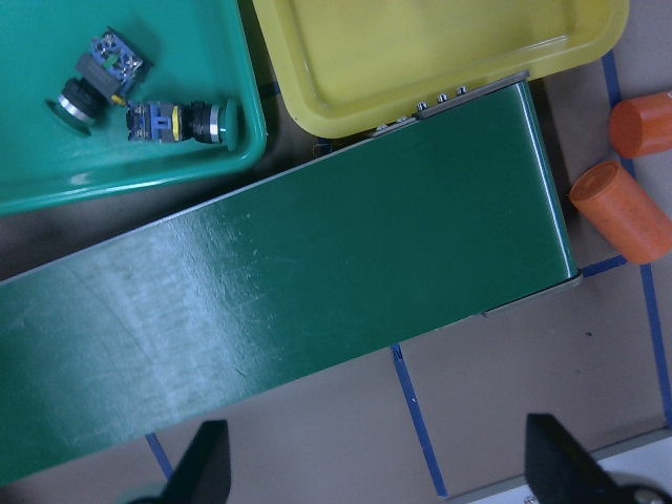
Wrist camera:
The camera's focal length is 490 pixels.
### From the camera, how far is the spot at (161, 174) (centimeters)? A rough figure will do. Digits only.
37

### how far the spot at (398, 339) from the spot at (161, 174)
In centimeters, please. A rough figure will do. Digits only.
22

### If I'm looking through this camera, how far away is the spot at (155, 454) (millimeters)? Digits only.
464

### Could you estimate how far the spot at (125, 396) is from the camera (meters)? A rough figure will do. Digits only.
0.37

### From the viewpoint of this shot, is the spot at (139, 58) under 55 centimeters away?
yes

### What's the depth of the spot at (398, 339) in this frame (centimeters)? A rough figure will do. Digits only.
37

